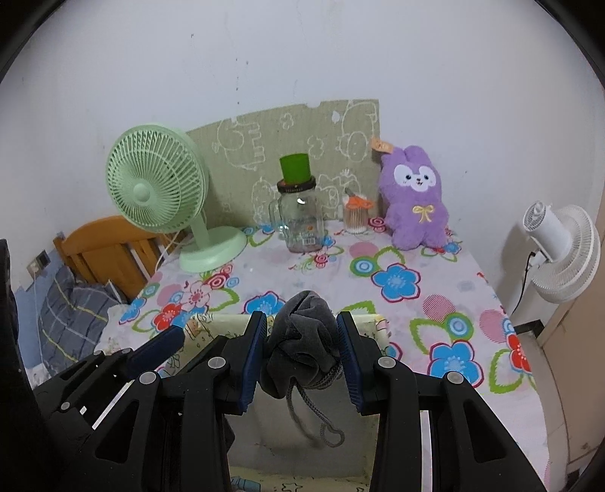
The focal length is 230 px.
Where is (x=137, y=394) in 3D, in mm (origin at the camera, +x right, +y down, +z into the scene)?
(-53, 44, 52)

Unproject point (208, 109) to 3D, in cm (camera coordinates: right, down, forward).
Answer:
(-21.5, -35.0, 42.9)

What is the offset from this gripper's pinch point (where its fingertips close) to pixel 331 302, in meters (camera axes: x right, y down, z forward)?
(0.045, 0.029, 0.217)

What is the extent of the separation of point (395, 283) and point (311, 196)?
0.208 meters

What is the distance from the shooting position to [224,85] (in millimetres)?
394

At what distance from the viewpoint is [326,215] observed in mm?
567

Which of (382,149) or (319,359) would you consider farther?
(382,149)

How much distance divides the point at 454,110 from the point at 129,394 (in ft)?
2.092

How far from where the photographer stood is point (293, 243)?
1.483 ft

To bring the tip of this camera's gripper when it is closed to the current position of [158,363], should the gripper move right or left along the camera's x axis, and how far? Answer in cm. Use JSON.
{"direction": "left", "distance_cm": 9.5}

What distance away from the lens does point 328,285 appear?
1.242 feet

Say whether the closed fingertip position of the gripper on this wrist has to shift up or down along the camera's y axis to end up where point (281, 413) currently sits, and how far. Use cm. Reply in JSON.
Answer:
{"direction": "down", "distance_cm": 12.7}

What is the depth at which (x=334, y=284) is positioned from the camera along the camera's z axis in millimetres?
378

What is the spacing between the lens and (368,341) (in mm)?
91

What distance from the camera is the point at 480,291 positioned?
298 mm

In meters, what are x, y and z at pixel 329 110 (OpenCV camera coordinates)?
(0.060, -0.315, 0.418)

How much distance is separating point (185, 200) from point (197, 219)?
12.3 centimetres

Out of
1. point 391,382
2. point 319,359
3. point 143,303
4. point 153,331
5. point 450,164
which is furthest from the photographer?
point 450,164

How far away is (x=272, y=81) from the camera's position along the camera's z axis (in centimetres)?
38.8

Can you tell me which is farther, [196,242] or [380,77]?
[196,242]

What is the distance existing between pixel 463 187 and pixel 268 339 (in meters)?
0.599

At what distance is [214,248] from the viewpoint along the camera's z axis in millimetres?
497

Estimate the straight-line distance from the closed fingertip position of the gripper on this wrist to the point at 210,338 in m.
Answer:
0.156

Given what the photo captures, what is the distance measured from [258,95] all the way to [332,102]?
0.162 m

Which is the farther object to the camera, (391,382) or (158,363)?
(158,363)

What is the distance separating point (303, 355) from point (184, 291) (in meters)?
0.392

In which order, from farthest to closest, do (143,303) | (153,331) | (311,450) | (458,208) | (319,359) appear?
(458,208), (143,303), (153,331), (311,450), (319,359)
